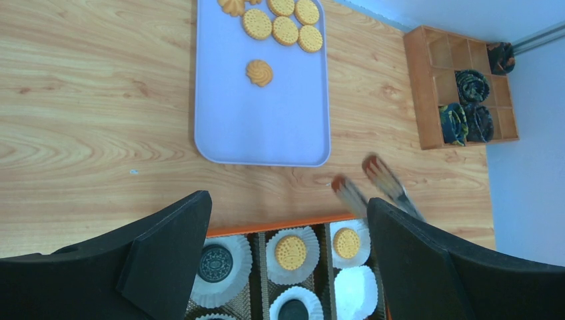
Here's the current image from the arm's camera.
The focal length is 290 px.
**Is 20 centimeters more than the distance from the fingertips to the lavender tray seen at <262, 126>?**
No.

**Checking: how far is the golden cookie seen at <291, 247> from my camera right now (centimeters)? No need to be exact.**
42

